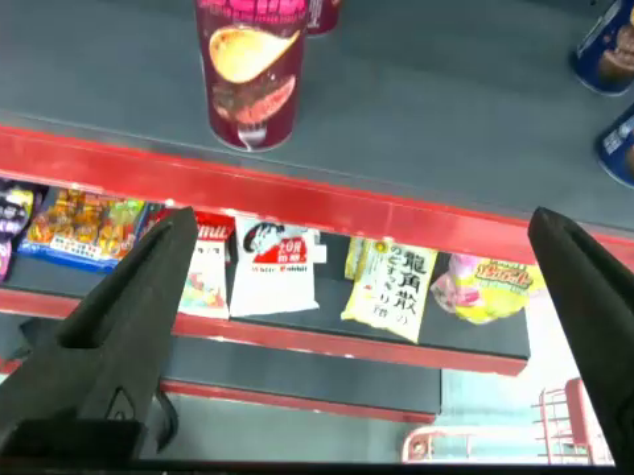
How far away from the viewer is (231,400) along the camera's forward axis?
40.90 inches

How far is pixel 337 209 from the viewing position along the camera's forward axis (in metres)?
0.329

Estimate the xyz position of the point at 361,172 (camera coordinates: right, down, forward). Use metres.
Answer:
(0.034, -0.048, 0.325)

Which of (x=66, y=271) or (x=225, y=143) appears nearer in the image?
(x=225, y=143)

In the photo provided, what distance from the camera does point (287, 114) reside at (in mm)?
300

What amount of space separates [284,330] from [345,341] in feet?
0.331

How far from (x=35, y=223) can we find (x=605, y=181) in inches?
29.61

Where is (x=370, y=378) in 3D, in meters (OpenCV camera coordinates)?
(0.135, 0.349, 1.059)

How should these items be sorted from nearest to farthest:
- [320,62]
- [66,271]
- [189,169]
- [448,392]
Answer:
[189,169] < [320,62] < [66,271] < [448,392]

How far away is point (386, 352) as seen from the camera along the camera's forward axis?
2.359ft

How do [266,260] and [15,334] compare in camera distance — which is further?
[15,334]

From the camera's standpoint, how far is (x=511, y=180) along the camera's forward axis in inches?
13.64

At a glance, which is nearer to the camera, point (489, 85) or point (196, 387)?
point (489, 85)

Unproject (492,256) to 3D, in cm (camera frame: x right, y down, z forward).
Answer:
(14.7, 1.7, 35.5)

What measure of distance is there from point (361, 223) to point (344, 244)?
0.437 m

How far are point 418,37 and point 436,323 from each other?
0.475 meters

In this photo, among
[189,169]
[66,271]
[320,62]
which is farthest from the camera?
[66,271]

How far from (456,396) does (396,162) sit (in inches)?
42.01

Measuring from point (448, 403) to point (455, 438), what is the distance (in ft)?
0.335

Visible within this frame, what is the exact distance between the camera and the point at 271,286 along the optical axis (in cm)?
69.6

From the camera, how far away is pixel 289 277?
701 mm

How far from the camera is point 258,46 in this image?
0.236 metres

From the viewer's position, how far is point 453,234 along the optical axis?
1.117ft
